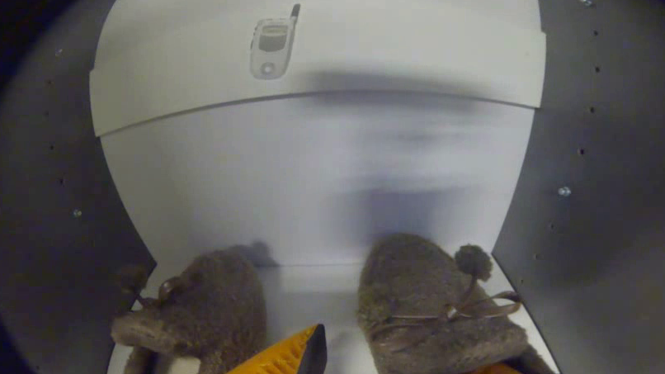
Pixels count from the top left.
Locate the white back panel with one point.
(x=314, y=181)
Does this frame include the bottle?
No.
Based on this photo, what's the distance between the spot at (x=580, y=325) and the white board located at (x=339, y=40)? I need it in mm.
Around 235 mm.
Where along the depth axis is the phone, counting from the camera? I need it in mm.
Around 142 mm.
